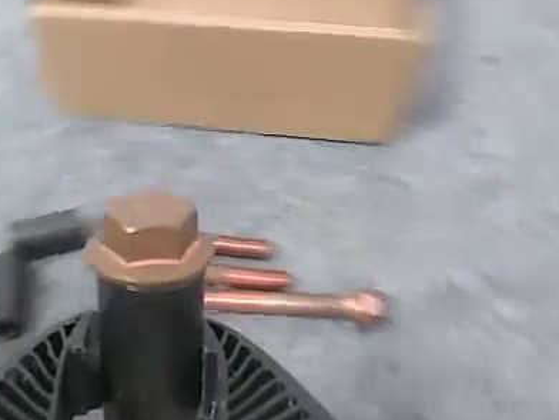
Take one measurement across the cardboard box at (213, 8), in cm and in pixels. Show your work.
Actual span ≈ 19.1 cm
Opposite edges: (30, 8), (427, 8)
Apparent span = 427 − 30 = 397 px
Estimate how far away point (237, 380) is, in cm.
10.6
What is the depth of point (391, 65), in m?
0.292
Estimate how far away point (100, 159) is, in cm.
34.1
